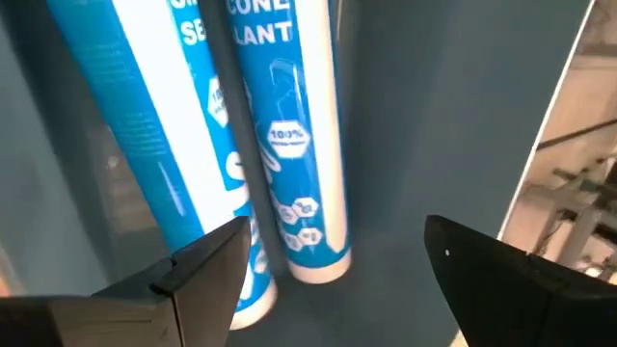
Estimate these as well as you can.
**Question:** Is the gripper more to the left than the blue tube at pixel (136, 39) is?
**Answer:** no

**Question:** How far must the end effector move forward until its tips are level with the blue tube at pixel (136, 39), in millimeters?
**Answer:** 10 mm

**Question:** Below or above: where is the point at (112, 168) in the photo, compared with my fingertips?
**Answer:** above

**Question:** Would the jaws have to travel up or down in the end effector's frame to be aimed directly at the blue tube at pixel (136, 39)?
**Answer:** up

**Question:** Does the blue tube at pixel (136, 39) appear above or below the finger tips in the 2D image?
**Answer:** above

